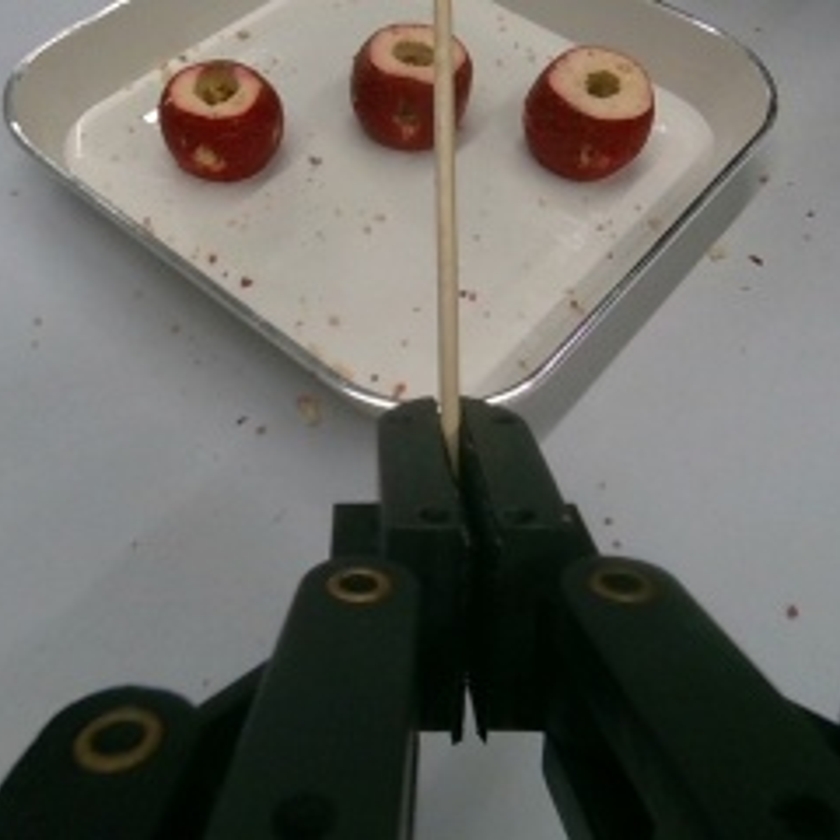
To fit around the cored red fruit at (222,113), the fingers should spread 0.03 m.
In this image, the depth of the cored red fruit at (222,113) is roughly 0.17 m.
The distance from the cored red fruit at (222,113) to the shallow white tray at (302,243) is 0.03 m.
